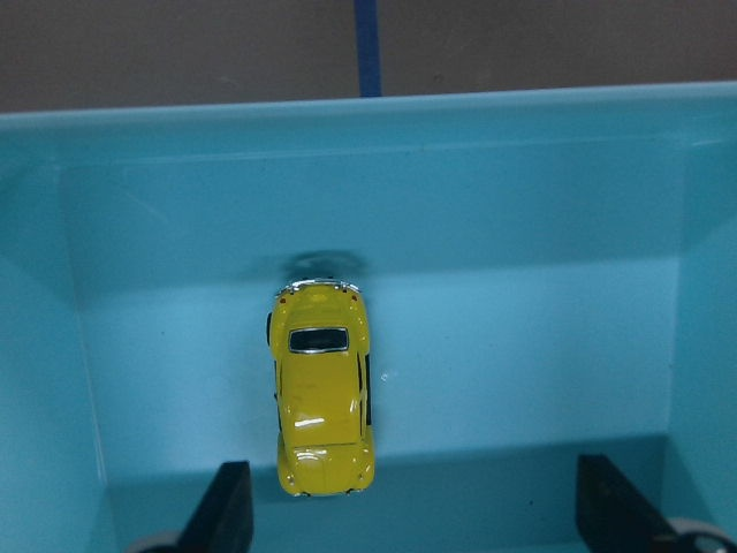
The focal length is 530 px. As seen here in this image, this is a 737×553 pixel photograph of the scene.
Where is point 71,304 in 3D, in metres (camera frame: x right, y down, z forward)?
(-0.141, 0.015, 0.246)

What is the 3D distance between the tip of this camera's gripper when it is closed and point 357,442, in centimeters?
8.3

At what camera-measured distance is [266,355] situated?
262mm

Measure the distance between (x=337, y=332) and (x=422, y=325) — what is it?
0.178ft

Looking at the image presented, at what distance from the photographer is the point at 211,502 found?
0.120m

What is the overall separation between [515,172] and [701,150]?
0.088 meters

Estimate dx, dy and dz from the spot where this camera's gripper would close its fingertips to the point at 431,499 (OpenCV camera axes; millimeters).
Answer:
(19, 60, 123)

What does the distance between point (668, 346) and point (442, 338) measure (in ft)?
0.386

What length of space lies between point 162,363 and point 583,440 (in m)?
0.219

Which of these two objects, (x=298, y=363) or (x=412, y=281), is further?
(x=412, y=281)

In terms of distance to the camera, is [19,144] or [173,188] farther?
[173,188]

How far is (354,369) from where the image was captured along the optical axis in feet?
0.745

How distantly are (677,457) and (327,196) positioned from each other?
22.7 centimetres

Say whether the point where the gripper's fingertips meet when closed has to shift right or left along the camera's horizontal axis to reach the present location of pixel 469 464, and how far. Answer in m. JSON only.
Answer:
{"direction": "right", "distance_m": 0.038}

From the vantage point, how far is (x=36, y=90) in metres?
0.239

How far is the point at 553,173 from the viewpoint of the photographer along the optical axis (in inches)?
9.76

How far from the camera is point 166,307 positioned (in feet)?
0.828

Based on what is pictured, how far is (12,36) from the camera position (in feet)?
0.775

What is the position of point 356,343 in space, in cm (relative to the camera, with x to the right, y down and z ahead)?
(-0.8, 3.0, 22.7)

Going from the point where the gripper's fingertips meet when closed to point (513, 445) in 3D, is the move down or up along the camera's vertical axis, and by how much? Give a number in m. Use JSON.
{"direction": "down", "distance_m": 0.030}

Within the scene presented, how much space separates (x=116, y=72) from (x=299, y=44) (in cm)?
8.4

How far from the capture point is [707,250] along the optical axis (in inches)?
9.69

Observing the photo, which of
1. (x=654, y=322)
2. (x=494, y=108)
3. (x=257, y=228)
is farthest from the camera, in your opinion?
(x=654, y=322)

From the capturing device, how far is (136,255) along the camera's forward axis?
0.245m

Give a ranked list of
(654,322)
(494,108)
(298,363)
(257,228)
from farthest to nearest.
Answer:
1. (654,322)
2. (257,228)
3. (298,363)
4. (494,108)

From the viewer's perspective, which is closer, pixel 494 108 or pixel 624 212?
pixel 494 108

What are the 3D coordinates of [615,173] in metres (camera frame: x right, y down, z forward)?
(0.113, -0.047, 0.250)
